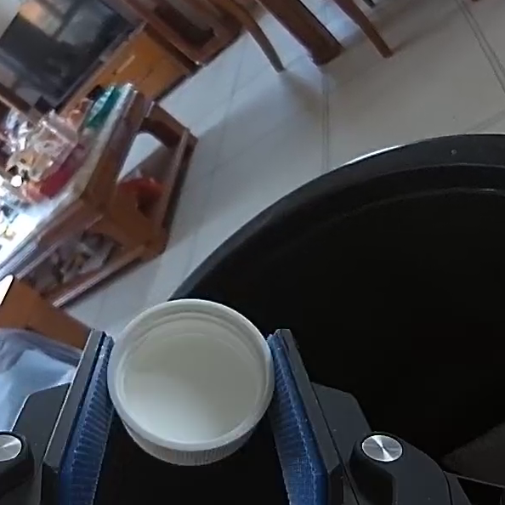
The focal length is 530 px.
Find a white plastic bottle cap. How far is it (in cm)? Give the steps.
Pixel: (190, 391)
Opposite edges: (133, 437), (249, 321)
Apparent span = sqrt((249 - 133)^2 + (437 - 321)^2) = 164 px
Physical span: about 3.8 cm
Distance from the camera = focal length * physical span / apparent span = 530 * 3.8 / 164 = 12.3 cm
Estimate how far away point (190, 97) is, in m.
3.179
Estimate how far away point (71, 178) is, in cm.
223.0
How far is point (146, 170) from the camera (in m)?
2.588
